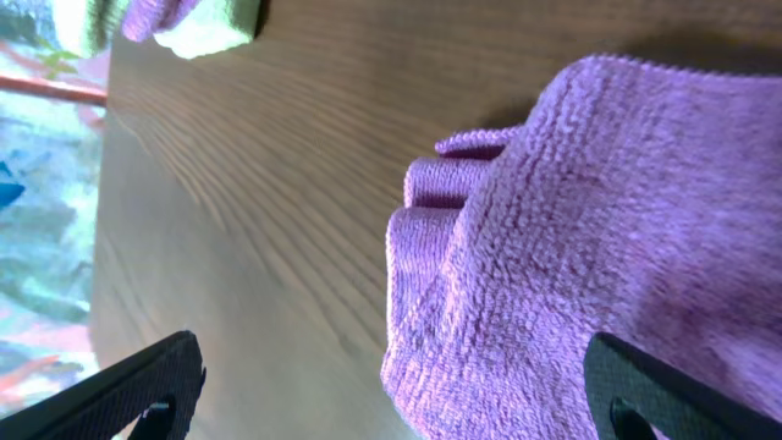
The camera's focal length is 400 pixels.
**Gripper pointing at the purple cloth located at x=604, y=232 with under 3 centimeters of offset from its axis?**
no

